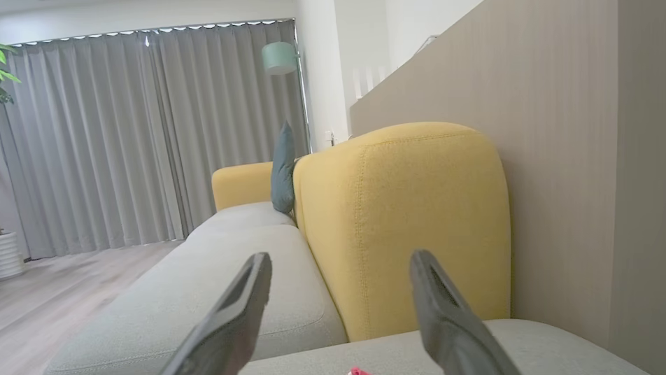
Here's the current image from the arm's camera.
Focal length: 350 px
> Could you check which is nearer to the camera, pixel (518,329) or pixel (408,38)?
pixel (518,329)
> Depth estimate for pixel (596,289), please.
~472 millimetres
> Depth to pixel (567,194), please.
~517 millimetres
